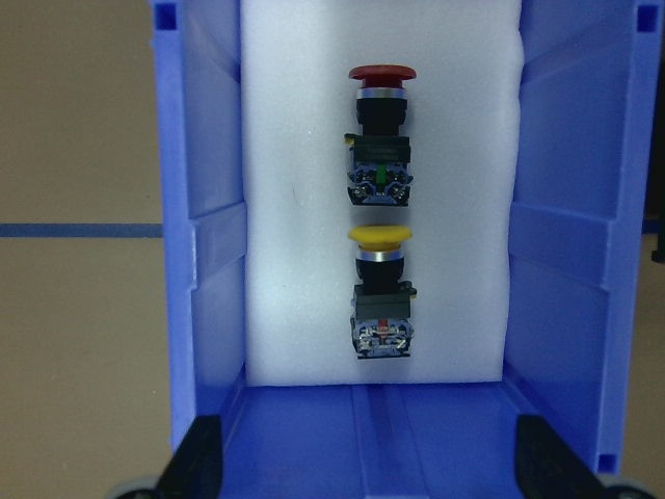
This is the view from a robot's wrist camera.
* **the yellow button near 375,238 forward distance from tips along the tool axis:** 5.0 inches
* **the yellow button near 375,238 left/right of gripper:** right
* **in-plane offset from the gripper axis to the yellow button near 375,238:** right by 0.4 inches; up by 2.0 inches
